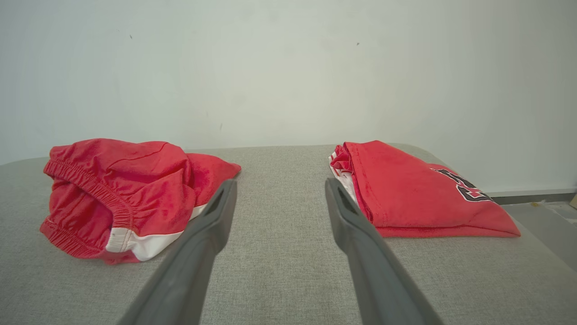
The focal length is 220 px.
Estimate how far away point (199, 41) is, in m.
0.539
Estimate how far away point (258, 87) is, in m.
0.594
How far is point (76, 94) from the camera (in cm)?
59.1
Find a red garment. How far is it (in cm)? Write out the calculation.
Pixel: (419, 201)
Opposite edges: (352, 177), (505, 236)
Size in pixels = √((505 − 352)² + (236 − 177)²) = 164 px
True size ≈ 19.5 cm
Distance = focal length × true size ÷ size in pixels = 220 × 19.5 ÷ 164 = 26.2 cm
